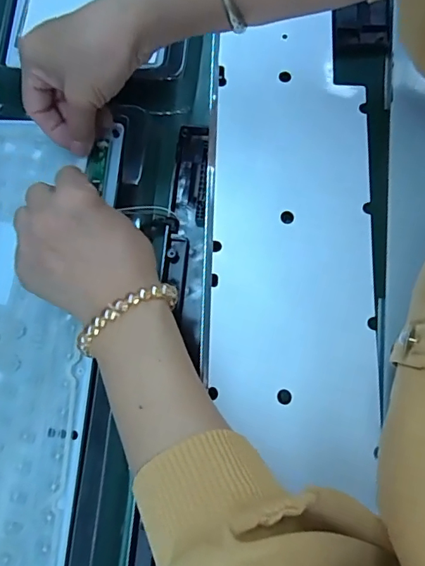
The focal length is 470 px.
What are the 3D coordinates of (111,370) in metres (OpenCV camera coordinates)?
(-0.056, 0.047, 0.256)

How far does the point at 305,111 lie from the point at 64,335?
0.25 meters

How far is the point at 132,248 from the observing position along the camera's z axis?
275mm

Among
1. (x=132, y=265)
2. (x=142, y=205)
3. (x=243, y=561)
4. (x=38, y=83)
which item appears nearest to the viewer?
(x=243, y=561)

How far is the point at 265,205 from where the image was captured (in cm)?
35.5

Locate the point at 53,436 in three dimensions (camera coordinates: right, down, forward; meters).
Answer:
(-0.110, 0.105, 0.321)

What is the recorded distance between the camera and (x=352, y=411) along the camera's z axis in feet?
1.06

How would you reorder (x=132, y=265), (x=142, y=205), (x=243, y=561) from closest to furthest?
(x=243, y=561), (x=132, y=265), (x=142, y=205)

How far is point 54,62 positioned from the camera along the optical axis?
28.8 cm

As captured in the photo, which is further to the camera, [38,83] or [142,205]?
[142,205]

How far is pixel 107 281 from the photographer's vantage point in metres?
0.27

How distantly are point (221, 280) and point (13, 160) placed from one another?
0.19 metres

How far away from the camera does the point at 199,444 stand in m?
0.23

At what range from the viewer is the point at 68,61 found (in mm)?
285

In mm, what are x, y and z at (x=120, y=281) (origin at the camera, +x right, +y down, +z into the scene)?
(-53, -2, 268)

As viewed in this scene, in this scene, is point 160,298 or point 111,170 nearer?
point 160,298

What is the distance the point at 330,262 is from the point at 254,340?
8.1 centimetres

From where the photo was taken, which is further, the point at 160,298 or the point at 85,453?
the point at 85,453

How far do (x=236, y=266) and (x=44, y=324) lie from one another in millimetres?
145

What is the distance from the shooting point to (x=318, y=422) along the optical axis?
0.32m

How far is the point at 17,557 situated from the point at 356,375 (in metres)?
0.25

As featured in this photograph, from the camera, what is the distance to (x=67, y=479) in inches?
12.34

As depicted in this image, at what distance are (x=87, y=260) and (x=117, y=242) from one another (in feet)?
0.07
